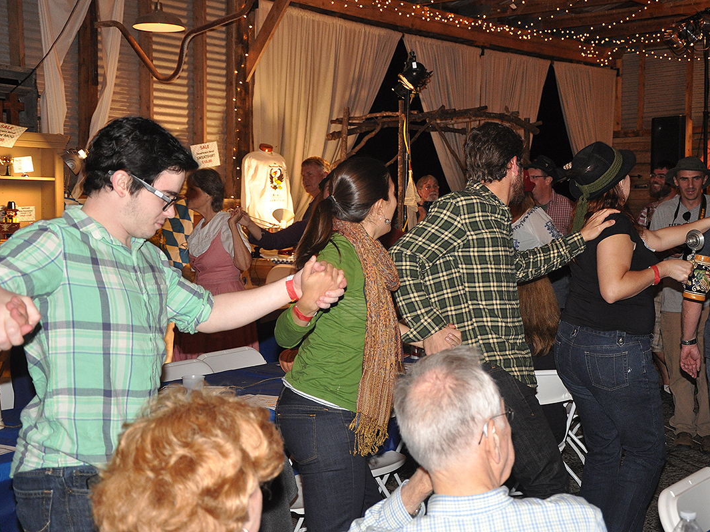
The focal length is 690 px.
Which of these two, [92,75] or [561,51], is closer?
[92,75]

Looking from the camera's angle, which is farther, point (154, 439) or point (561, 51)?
point (561, 51)

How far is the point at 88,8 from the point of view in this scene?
681cm

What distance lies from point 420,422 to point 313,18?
7.78 m

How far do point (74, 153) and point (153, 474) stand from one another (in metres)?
5.92

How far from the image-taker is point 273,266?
651 cm

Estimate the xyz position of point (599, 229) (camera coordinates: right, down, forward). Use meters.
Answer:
(0.96, -0.15, 2.72)

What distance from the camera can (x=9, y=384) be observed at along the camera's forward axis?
3.00 metres

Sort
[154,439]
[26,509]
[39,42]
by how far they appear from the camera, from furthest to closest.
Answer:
1. [39,42]
2. [26,509]
3. [154,439]

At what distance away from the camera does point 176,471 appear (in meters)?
1.07

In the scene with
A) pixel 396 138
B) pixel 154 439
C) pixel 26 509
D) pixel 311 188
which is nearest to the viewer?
pixel 154 439

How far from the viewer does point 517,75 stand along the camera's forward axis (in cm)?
1077

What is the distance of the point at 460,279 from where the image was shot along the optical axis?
2.57 metres

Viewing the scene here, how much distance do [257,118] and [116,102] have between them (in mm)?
1614

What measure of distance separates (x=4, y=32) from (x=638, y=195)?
31.4 feet

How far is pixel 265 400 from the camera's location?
293 centimetres

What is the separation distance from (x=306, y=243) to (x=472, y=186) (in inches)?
28.5

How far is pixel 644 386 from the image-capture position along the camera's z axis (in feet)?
8.90

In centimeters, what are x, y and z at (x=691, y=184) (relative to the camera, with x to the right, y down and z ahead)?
(230, -56, 473)

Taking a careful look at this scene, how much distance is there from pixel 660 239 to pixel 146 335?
244 cm

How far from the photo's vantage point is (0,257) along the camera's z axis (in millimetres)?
1462

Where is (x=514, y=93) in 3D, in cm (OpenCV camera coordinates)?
(249, -269, 1081)

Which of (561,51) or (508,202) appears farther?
(561,51)
